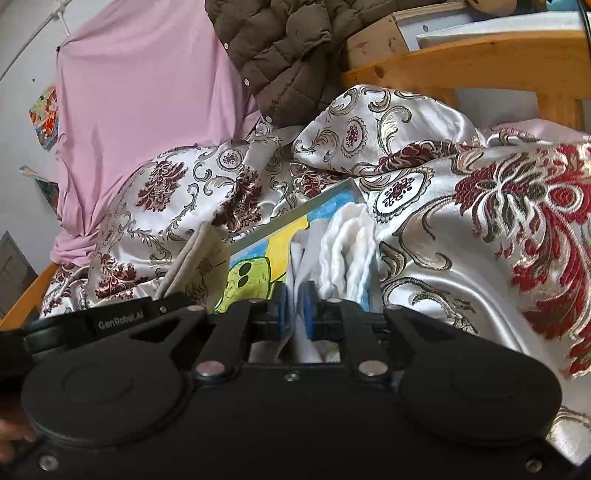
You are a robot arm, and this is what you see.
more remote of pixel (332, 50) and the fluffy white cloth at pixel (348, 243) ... Pixel (332, 50).
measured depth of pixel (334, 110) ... 47.1 cm.
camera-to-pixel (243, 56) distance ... 67.8 cm.
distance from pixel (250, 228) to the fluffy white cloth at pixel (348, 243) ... 41.7 cm.
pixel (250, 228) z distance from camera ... 54.6 cm.
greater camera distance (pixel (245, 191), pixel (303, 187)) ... Pixel (245, 191).
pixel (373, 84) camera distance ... 44.3 cm.
